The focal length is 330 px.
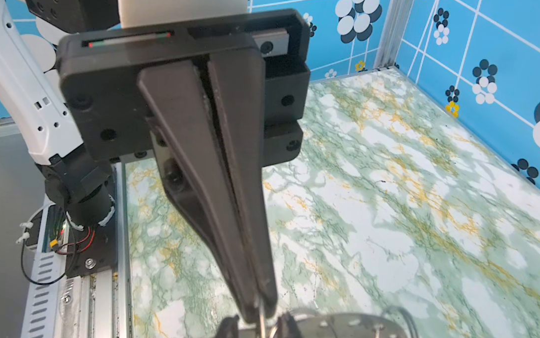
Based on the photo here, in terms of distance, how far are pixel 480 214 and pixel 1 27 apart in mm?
726

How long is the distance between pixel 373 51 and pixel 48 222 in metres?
0.863

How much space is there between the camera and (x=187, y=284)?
48.0 cm

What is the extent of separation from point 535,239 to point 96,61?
66.9cm

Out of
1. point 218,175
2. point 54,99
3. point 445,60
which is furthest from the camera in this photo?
point 445,60

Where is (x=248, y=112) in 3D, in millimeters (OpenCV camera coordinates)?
(-7, -18, 111)

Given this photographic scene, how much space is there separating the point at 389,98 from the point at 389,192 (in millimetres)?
287

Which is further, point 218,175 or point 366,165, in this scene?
point 366,165

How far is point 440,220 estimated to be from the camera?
574mm

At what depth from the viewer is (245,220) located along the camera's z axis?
0.327ft

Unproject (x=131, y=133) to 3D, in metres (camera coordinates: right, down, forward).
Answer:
(-0.056, -0.014, 0.133)

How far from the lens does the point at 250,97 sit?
11.3cm

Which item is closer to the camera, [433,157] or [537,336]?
[537,336]

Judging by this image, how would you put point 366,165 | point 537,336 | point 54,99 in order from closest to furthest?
point 54,99, point 537,336, point 366,165

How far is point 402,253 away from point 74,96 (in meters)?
0.516

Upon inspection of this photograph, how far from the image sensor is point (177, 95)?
0.355ft

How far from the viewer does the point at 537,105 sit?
2.073ft

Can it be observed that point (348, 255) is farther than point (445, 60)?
No

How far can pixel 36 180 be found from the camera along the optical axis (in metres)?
0.590

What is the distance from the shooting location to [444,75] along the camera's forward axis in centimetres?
80.0

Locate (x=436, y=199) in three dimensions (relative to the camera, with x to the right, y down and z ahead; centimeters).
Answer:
(29.0, 4.7, 60.4)

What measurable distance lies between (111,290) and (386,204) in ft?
1.478

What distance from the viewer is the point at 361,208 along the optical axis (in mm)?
584
